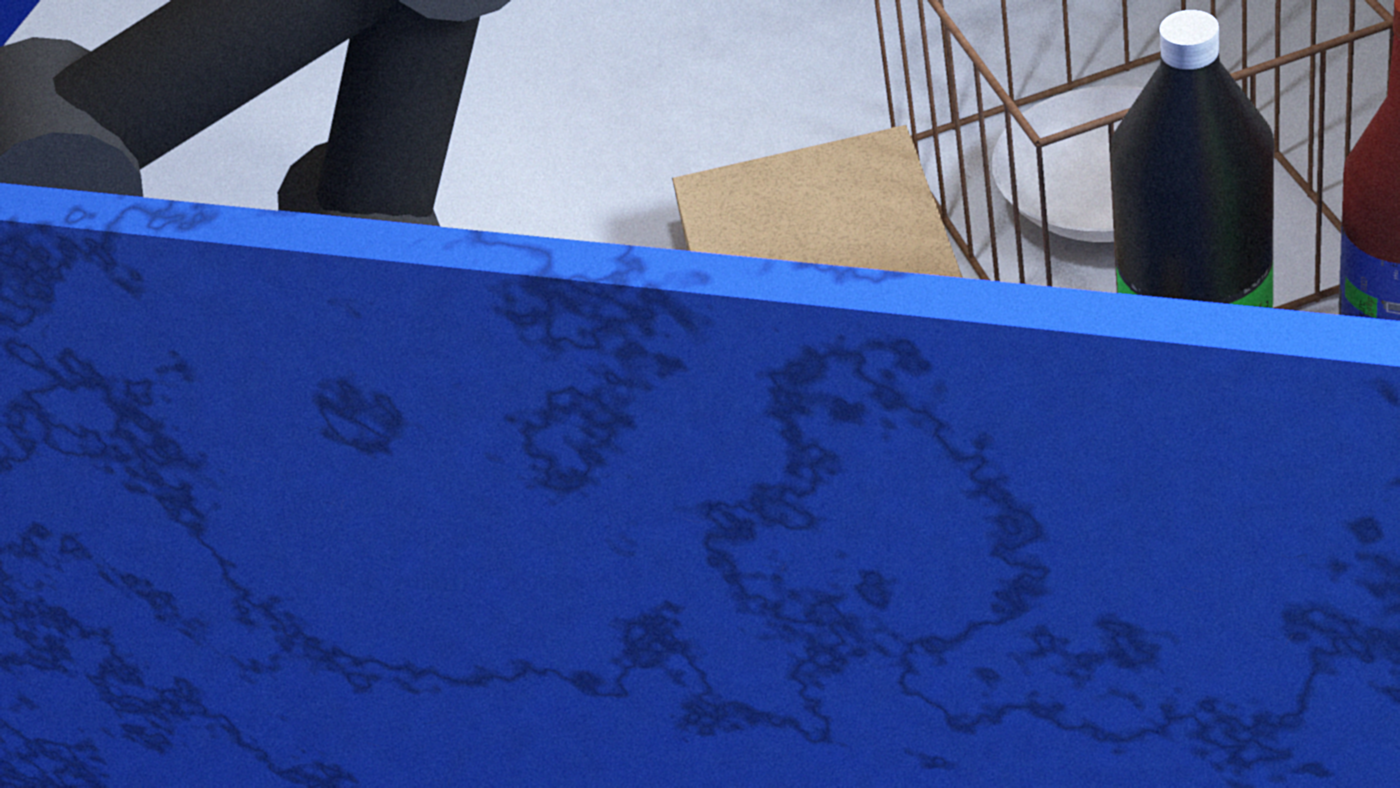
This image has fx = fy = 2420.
Looking at the spot at pixel (1014, 448) and the spot at pixel (1370, 101), what sits nearer the lens is the spot at pixel (1014, 448).
Looking at the spot at pixel (1338, 12) and the spot at pixel (447, 263), what sits nearer the lens is the spot at pixel (447, 263).
Looking at the spot at pixel (721, 233) and the spot at pixel (50, 494), what sits nearer the lens is the spot at pixel (50, 494).
Measured in 3D, the distance from the spot at pixel (202, 30) to the spot at pixel (1338, 12) is 3 ft.
